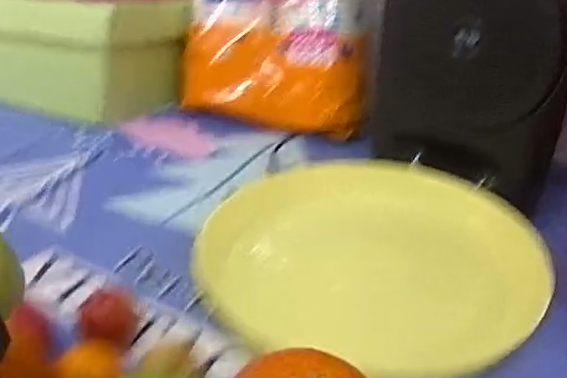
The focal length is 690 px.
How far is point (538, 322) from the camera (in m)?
0.32
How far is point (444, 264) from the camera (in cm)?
38.1
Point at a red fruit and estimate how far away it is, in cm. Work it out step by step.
Pixel: (105, 314)
Edge pixels: (79, 308), (137, 324)
Apparent span = sqrt((137 - 79)**2 + (324 - 308)**2) = 60 px
True span ~ 2.8 cm
Distance = focal length * true span / apparent span = 690 * 2.8 / 60 = 32.2 cm
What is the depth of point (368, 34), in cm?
51.1
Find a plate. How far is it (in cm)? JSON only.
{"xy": [337, 249], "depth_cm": 38.4}
